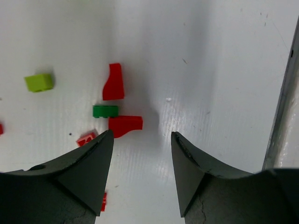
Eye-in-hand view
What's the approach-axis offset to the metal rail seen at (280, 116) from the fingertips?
0.044 metres.

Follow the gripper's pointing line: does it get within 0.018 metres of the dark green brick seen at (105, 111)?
No.

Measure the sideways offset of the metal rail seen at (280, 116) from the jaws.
Right 0.151 metres.

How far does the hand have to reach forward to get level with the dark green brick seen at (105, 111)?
0.031 metres.

